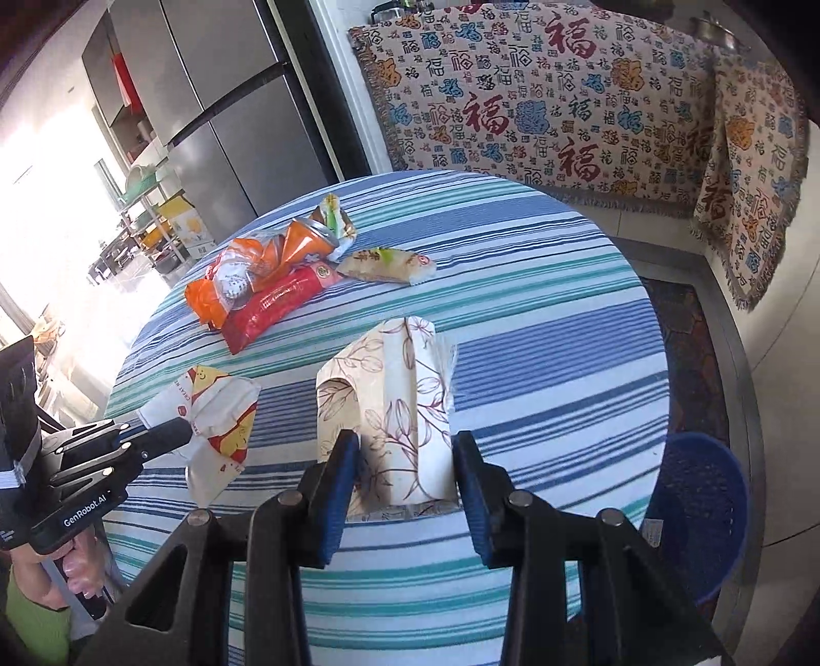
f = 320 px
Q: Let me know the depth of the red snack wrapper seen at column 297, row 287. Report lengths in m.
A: About 0.269 m
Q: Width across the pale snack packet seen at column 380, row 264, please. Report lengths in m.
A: About 0.030 m
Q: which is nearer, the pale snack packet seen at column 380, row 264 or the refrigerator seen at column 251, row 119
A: The pale snack packet
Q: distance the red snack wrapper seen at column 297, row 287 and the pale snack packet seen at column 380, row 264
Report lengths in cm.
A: About 7.7 cm
